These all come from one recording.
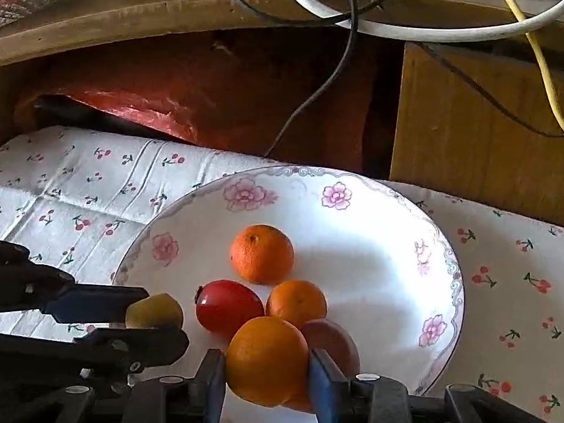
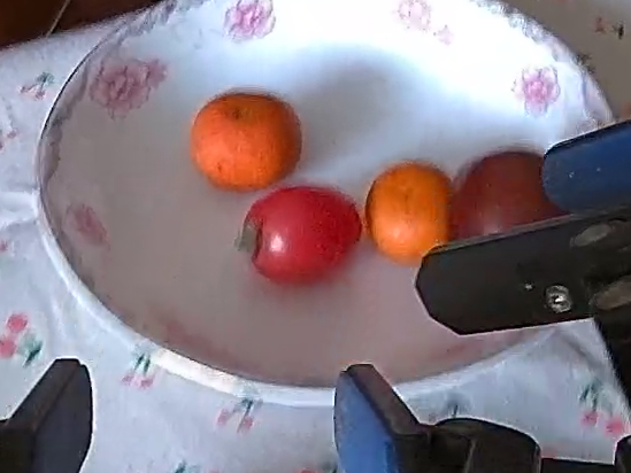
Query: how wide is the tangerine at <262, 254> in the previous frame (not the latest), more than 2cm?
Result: Yes
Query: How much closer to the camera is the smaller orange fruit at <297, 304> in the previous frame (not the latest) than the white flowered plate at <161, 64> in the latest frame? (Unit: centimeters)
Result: 9.8
